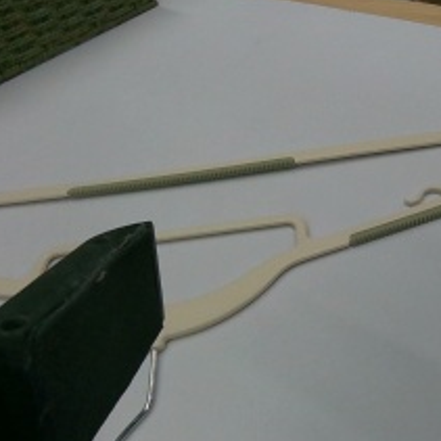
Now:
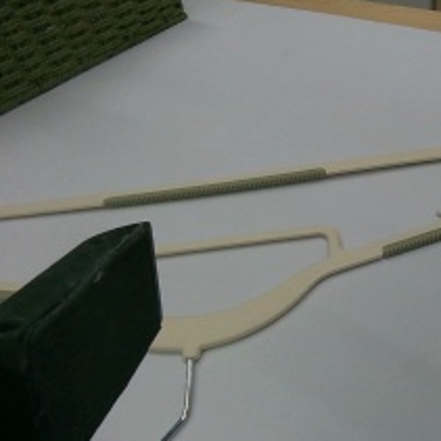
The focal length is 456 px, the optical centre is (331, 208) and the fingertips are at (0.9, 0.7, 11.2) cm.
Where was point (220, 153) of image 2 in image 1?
[188, 142]
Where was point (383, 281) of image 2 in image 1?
[352, 269]
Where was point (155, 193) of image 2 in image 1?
[123, 183]
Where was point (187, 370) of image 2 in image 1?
[151, 361]
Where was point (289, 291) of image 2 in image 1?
[255, 280]
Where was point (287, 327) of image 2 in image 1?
[254, 316]
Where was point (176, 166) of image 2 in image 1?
[144, 155]
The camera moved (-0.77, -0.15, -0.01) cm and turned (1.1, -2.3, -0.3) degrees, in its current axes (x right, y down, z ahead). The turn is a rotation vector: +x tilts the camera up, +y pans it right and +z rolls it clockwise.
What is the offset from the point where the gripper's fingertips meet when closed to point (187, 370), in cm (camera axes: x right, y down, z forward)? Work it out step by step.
Match in image 1: (151, 361)
Lens distortion: small
Without the rotation = (151, 361) rotated by (-1.1, 2.3, 0.3) degrees = (170, 368)
Shift in x = 170 − 187 = -17 px
Pixels from centre = 170 − 331 = -161 px
Depth = (focal length × move right − pixels from centre × move ahead) / shift = (456 × (-0.77) − (-161) × (-0.01)) / (-17) = (-351.12 − 1.61) / (-17) = -352.73 / (-17) = 20.7 cm
Right of the camera = (x − centre x) × depth / focal length = (187 − 331) × 20.7 / 456 = -6.5 cm
Down from the camera = (y − centre y) × depth / focal length = (370 − 208) × 20.7 / 456 = 7.4 cm
Offset = (right, down, depth) − fingertips = (-6.5, 7.4, 20.7) − (0.9, 0.7, 11.2) = (-7.4, 6.7, 9.5) cm
Between the fingers? no
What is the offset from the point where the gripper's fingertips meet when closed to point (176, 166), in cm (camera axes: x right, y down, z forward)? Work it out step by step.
Match in image 1: (144, 155)
Lens distortion: small, but the shift is too small to rely on once the turn is undone
Depth ≈ 32.5 cm
Right of the camera = (x − centre x) × depth / focal length = (176 − 331) × 32.5 / 456 = -11.0 cm
Down from the camera = (y − centre y) × depth / focal length = (166 − 208) × 32.5 / 456 = -3.0 cm
Offset = (right, down, depth) − fingertips = (-11.0, -3.0, 32.5) − (0.9, 0.7, 11.2) = (-11.9, -3.7, 21.3) cm
Between the fingers? no
